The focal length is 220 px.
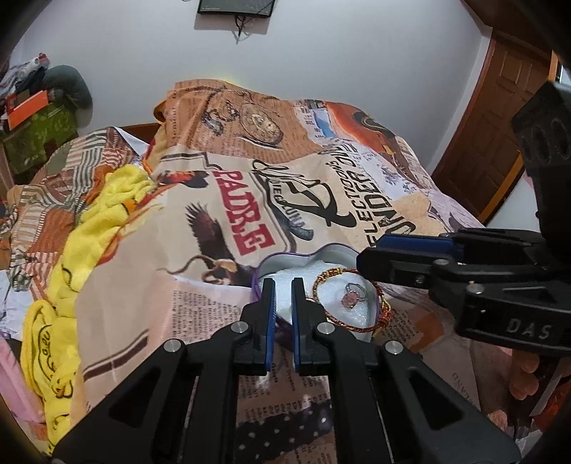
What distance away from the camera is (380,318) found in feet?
0.465

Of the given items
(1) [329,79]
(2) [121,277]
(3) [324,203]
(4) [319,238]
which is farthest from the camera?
(1) [329,79]

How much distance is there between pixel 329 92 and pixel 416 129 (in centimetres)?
94.5

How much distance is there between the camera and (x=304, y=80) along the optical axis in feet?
3.777

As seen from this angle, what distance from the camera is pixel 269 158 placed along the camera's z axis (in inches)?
17.96

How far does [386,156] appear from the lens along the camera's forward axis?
1.953 ft

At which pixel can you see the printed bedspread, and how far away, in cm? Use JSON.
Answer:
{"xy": [228, 214], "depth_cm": 22.0}

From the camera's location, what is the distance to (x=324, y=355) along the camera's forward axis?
69mm

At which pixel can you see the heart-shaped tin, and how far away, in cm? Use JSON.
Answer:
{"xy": [311, 255], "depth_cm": 18.1}

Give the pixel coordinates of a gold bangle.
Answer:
(384, 307)

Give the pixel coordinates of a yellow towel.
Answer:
(82, 250)

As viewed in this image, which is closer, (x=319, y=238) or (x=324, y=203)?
(x=319, y=238)

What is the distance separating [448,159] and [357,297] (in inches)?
90.32

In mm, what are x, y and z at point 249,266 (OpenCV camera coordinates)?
(-33, 32, 192)

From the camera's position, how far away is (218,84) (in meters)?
0.453

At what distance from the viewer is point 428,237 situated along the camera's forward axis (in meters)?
0.116

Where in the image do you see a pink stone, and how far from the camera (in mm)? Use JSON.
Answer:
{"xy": [352, 298], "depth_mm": 159}

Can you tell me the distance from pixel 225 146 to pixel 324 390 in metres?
0.429

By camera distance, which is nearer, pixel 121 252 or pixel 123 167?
pixel 121 252

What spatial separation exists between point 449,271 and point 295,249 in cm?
15.8

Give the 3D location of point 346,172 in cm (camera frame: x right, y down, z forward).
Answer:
(9.6, -9.2, 33.3)

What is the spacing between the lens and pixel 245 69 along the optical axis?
3.356ft
